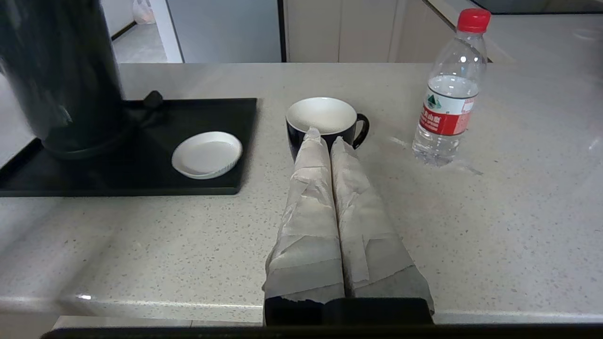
Prompt: If you stretched a string from point [210, 12] straight to point [231, 215], how long would it be? I need it in mm. Digits only.
Response: 1751

Prompt: Where along the depth axis is point [231, 215], counting from the camera? I need it in mm. Digits only.
Response: 388

Prompt: Estimate the real-world distance between point [164, 175] and point [277, 203]. I need it in mm. Digits only.
Response: 173

Prompt: How far is point [328, 87] to point [48, 186]? I need it in mm. Digits only.
Response: 484

Prompt: Which is farther away in this picture, point [164, 175] or point [328, 87]?
Response: point [328, 87]

